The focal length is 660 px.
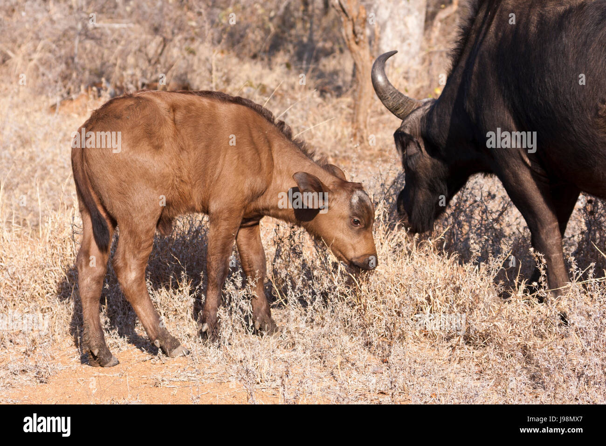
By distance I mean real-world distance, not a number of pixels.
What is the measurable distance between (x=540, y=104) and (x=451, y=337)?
198 centimetres

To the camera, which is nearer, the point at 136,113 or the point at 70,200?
the point at 136,113

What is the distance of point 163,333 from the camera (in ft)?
17.1

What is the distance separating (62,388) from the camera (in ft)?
15.7

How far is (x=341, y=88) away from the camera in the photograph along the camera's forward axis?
47.5 ft

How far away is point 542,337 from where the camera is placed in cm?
519

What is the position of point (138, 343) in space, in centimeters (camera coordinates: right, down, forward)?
(-142, 103, 567)

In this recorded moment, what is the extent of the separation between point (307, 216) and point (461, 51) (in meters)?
2.08

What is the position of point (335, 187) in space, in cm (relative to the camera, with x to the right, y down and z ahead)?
(27, -30, 559)

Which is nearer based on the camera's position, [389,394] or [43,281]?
[389,394]

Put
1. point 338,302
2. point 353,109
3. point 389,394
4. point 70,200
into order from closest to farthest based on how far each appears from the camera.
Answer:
point 389,394 < point 338,302 < point 70,200 < point 353,109

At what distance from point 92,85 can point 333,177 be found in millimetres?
8548

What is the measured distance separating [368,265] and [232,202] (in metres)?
1.24

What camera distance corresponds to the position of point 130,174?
4898 millimetres

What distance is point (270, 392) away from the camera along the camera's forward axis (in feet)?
15.2

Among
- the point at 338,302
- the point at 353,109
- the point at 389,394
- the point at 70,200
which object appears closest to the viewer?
the point at 389,394

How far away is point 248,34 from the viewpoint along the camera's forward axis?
596 inches

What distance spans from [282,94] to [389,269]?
772 centimetres

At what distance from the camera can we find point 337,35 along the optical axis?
17.6 m

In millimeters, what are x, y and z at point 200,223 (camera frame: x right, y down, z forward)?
(-1051, 2, 6781)

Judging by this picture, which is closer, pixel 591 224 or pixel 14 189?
pixel 591 224

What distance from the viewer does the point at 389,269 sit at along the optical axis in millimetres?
5785

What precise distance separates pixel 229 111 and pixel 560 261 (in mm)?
2967
